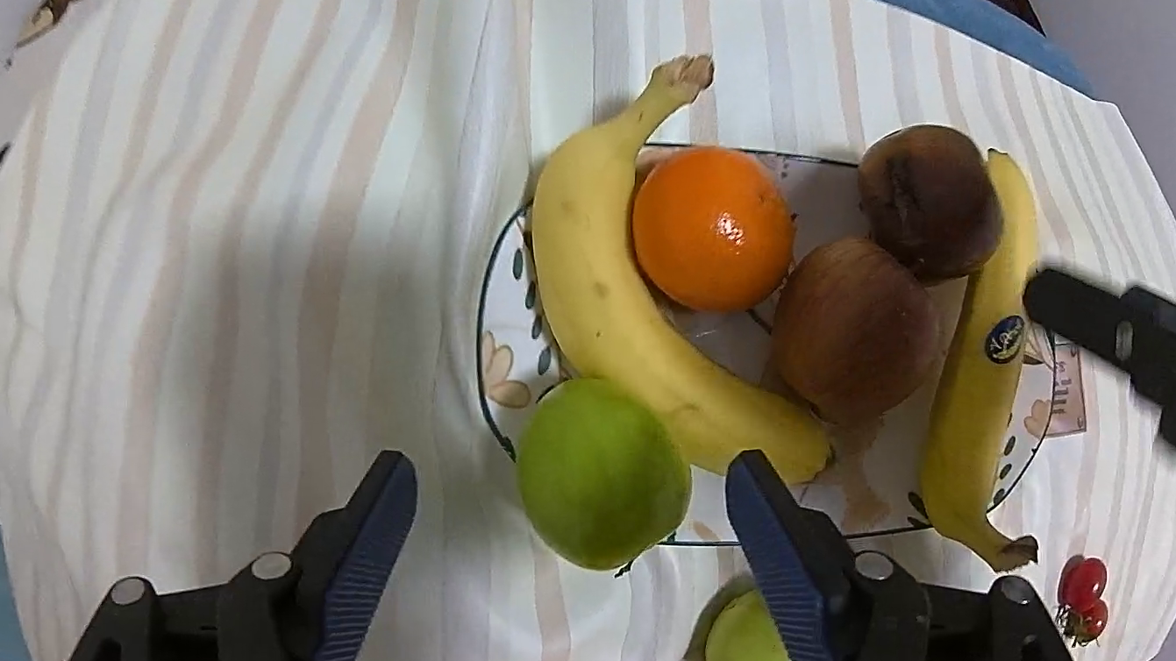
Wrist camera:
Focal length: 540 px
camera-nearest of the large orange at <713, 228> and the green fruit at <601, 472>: the green fruit
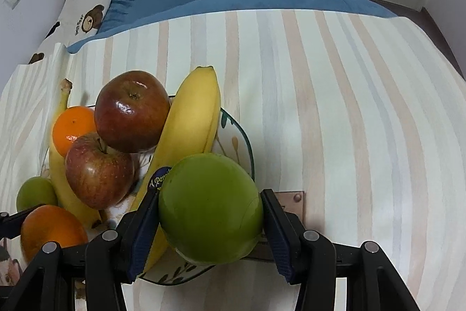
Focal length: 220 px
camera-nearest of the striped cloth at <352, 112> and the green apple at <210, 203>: the green apple
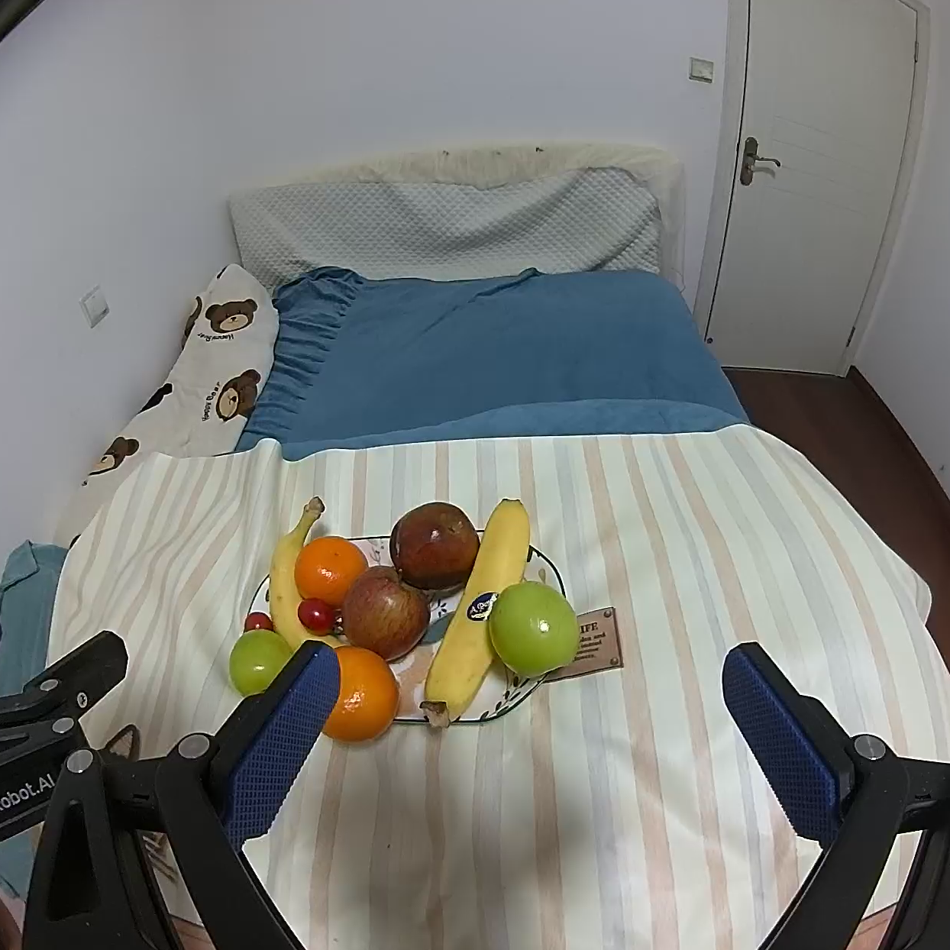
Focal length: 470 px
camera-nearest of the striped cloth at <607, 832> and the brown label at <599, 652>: the striped cloth
